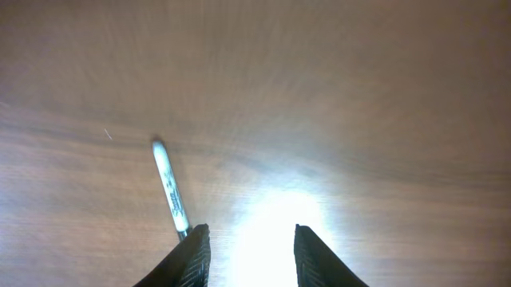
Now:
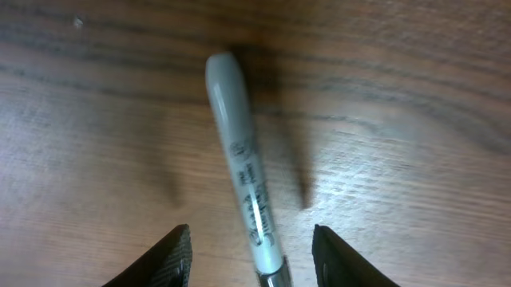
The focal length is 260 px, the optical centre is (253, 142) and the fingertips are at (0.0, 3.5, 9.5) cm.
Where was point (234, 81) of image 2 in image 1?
[162, 151]
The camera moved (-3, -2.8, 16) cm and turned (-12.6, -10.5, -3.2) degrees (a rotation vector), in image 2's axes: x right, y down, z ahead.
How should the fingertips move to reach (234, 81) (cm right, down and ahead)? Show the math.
Same point in image 1: (162, 151)
Lens distortion: small
Corrected for the turn = (162, 151) rotated by (12.6, 10.5, 3.2) degrees = (213, 90)
Shift in x = 213 - 234 = -21 px
Pixels from centre = 213 - 253 = -40 px
Depth = (focal length * move right - pixels from centre * move ahead) / shift = (260 * (-3) - (-40) * 16) / (-21) = (-780 - (-640)) / (-21) = -140 / (-21) = 6.7 cm
Right of the camera = (x - centre x) * depth / focal length = (234 - 253) * 6.7 / 260 = -0.5 cm
Down from the camera = (y - centre y) * depth / focal length = (81 - 142) * 6.7 / 260 = -1.6 cm
Offset = (right, down, depth) - fingertips = (-0.5, -1.6, 6.7) - (0.0, 3.5, 9.5) = (-0.5, -5.1, -2.8) cm
Would the fingertips close on that exact spot? no
